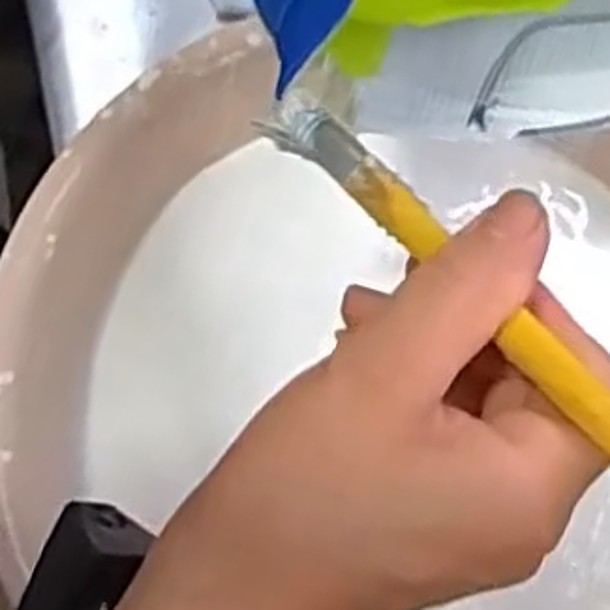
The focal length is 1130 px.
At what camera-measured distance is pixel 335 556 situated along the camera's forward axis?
25.2 centimetres

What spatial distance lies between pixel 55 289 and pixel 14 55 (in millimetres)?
277

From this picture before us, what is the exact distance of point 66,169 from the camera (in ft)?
1.414

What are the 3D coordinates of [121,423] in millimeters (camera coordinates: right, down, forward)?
(-74, 47, 464)

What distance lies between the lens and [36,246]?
0.426m

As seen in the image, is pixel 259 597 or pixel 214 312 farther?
pixel 214 312

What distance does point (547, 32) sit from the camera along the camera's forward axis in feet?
1.157

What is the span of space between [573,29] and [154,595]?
0.215 meters

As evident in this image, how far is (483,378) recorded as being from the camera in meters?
0.299

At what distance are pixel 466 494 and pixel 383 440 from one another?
0.022 meters

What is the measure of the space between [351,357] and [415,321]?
0.055 ft

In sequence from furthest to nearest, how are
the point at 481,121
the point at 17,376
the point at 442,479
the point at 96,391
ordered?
the point at 96,391 → the point at 17,376 → the point at 481,121 → the point at 442,479

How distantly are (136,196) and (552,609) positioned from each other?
0.233m

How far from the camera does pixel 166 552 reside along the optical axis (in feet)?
0.862

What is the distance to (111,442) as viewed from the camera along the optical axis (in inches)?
18.12

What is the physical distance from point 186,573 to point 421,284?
0.084m

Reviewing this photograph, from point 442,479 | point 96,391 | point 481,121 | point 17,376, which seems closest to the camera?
point 442,479

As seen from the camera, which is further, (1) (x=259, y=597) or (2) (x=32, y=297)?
(2) (x=32, y=297)

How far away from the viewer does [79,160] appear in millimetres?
432

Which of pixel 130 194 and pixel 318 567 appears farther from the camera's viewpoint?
pixel 130 194

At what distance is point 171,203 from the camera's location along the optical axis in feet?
1.582

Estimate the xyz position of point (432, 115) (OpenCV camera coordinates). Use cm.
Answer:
(4.1, -6.1, 35.9)

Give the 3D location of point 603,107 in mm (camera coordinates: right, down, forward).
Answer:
(97, -64, 360)
